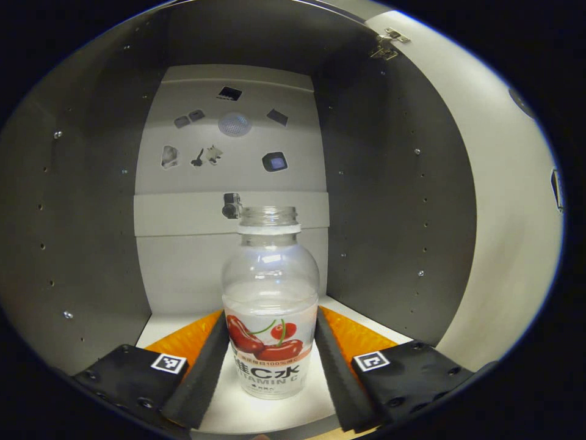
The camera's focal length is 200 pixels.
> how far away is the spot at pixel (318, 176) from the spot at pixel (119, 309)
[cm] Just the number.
43.4
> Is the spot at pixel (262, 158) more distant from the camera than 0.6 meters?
No.
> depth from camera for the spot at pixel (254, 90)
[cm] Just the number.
34.6
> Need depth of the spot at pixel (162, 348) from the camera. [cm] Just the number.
6.7
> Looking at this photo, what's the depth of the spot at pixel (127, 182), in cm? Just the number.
21.5
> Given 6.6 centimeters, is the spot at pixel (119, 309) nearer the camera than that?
No.
